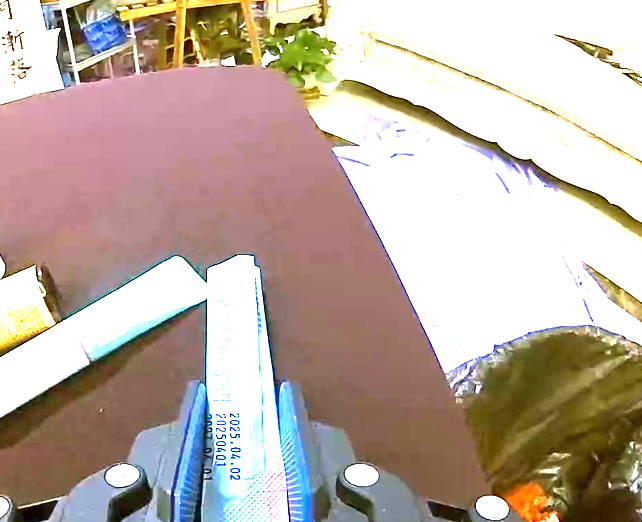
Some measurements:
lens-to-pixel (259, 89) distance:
28.4cm
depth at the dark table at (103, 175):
20.1cm
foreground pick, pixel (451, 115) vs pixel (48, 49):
pixel (48, 49)
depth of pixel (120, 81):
29.2cm
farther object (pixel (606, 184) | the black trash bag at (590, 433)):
pixel (606, 184)
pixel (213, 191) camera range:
19.7cm
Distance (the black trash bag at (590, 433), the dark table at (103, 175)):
38.4cm
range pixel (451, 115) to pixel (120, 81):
137.6cm
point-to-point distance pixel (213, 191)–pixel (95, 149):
8.7cm
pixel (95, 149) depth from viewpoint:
21.8cm
